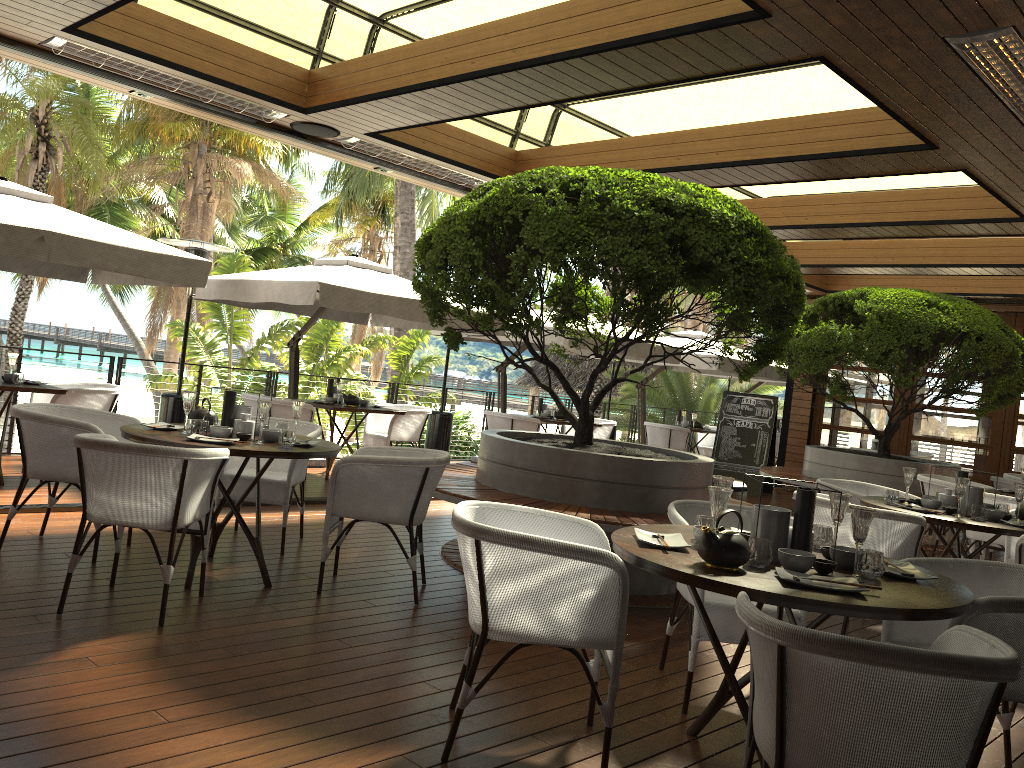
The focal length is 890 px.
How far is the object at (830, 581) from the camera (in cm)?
263.4
